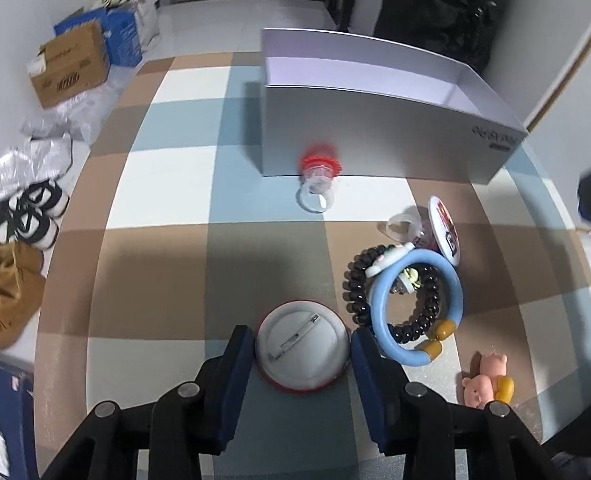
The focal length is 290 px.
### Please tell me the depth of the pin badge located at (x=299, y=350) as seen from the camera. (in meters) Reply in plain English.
The camera is separated from the pin badge located at (x=299, y=350) by 0.118 meters.

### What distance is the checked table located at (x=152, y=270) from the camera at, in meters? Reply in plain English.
Relative to the camera, the checked table located at (x=152, y=270) sits at a depth of 0.133 meters.

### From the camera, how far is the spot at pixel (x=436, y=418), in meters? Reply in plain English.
The estimated depth of the spot at pixel (x=436, y=418) from the camera is 0.057 meters.

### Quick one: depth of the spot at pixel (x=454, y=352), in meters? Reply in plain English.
Seen from the camera, the spot at pixel (x=454, y=352) lies at a depth of 0.127 meters.

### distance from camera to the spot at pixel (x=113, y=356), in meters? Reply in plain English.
The spot at pixel (x=113, y=356) sits 0.109 meters from the camera.

